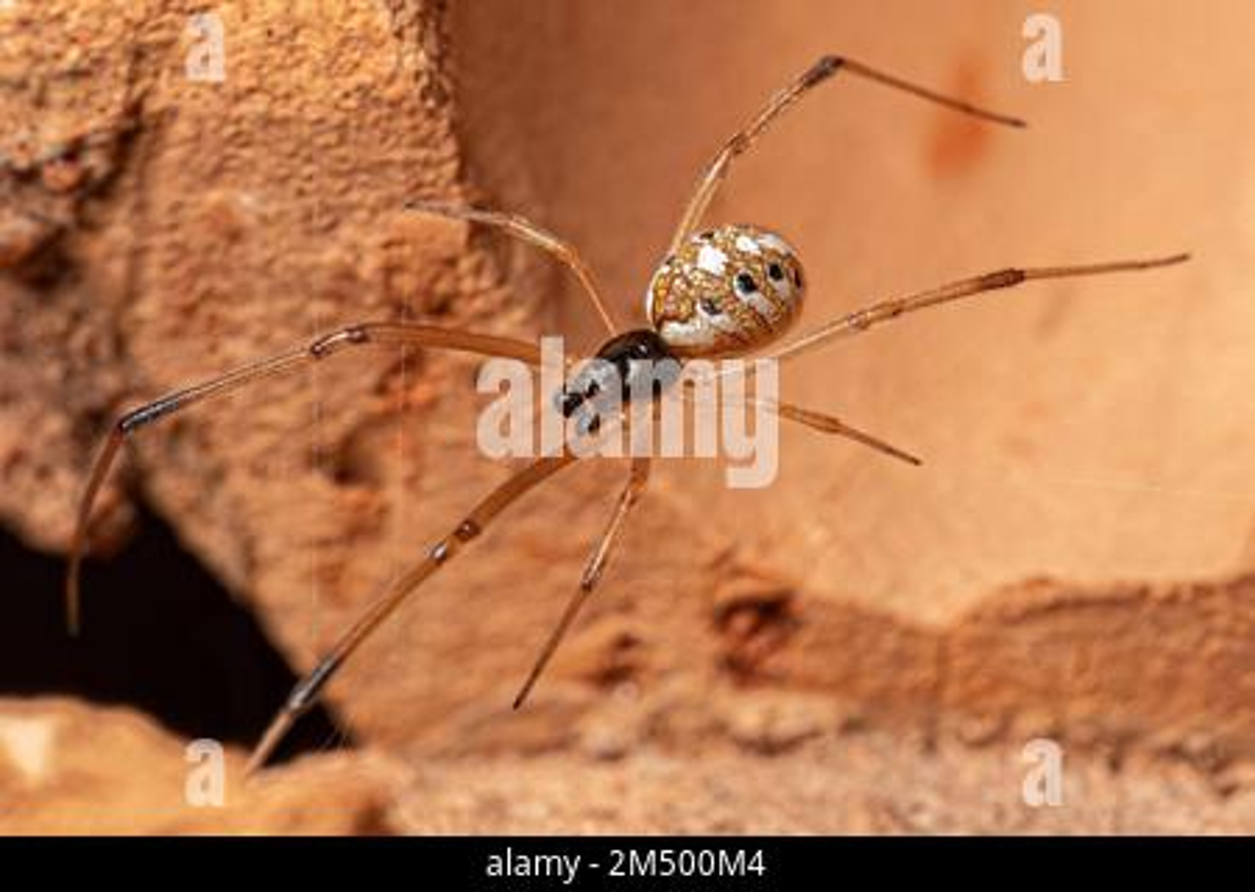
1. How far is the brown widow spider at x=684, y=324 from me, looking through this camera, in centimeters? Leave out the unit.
4.9
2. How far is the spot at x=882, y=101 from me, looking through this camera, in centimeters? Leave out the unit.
5.1
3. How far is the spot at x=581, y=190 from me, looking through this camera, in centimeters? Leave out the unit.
4.7
